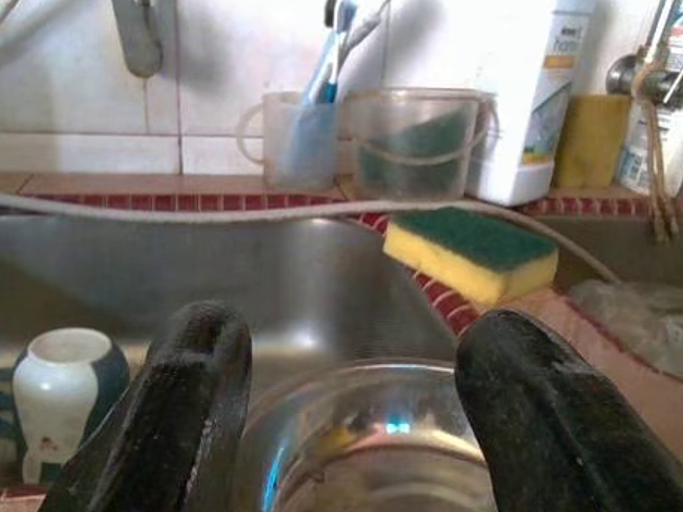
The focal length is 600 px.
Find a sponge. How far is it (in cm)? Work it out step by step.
Location: (488, 258)
Endpoints: (387, 227), (550, 281)
Size in the image = sqrt((550 - 387)^2 + (281 - 227)^2) = 172 px
Real size ≈ 11.5 cm
Depth = focal length * real size / size in the image = 600 * 11.5 / 172 = 40.1 cm
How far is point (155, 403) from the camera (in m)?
0.071
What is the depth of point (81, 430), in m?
0.413
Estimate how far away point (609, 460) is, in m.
0.065
